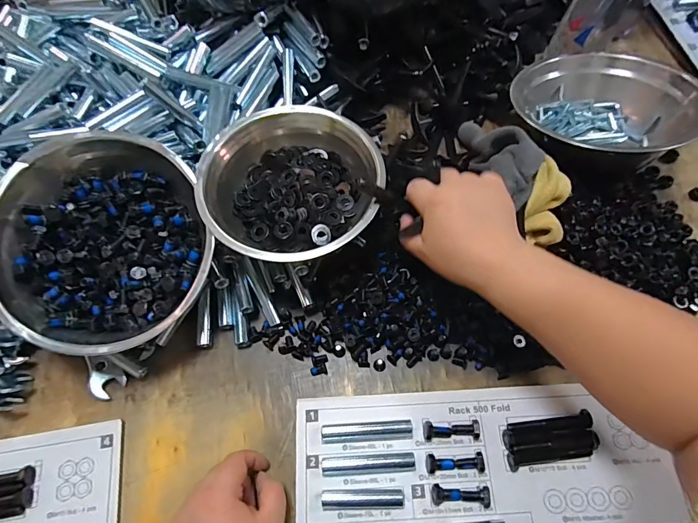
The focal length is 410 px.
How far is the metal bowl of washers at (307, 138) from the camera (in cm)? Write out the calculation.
Edge pixels: (195, 185), (387, 185)
Actual span ≈ 19.9 cm
Span in pixels = 387 − 195 = 192 px
Distance = focal length × actual span ÷ span in pixels = 410 × 19.9 ÷ 192 = 42.5 cm
